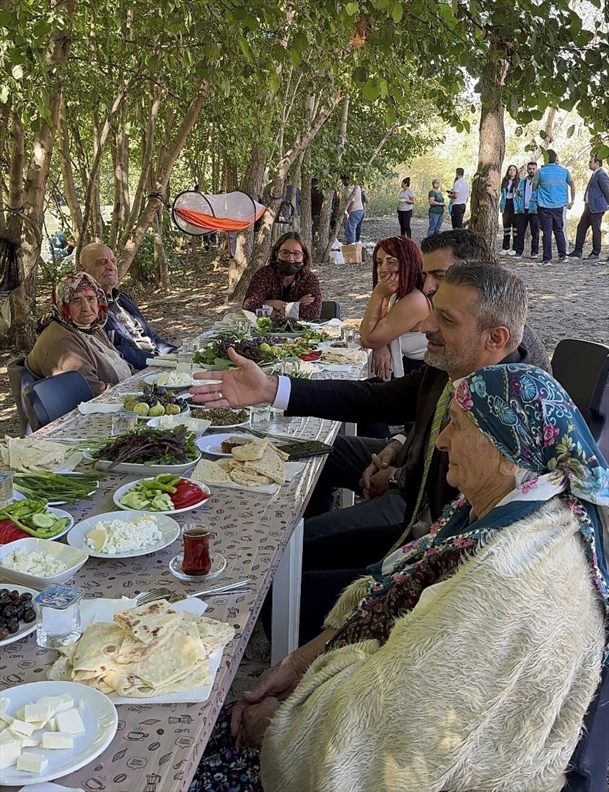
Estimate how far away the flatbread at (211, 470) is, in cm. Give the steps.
Opposite edges: (193, 471), (231, 481)
Real size ≈ 14.1 cm
Apparent size = sqrt((231 - 193)^2 + (481 - 471)^2) = 39 px
Focal length ≈ 750 px
Distance from the camera = focal length * real size / apparent size = 750 * 14.1 / 39 = 271.2 cm
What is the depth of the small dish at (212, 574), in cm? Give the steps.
Opposite edges: (168, 567), (226, 565)
Real size ≈ 15.4 cm
Apparent size = sqrt((226 - 168)^2 + (567 - 565)^2) = 58 px
Distance from the camera = focal length * real size / apparent size = 750 * 15.4 / 58 = 199.1 cm
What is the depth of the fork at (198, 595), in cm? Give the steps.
Opposite edges: (135, 600), (251, 586)
Real size ≈ 28.5 cm
Apparent size = sqrt((251 - 135)^2 + (600 - 586)^2) = 117 px
Distance from the camera = focal length * real size / apparent size = 750 * 28.5 / 117 = 182.7 cm
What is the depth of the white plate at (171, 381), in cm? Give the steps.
Opposite edges: (144, 378), (193, 384)
Real size ≈ 27.4 cm
Apparent size = sqrt((193 - 144)^2 + (384 - 378)^2) = 49 px
Distance from the camera = focal length * real size / apparent size = 750 * 27.4 / 49 = 419.4 cm
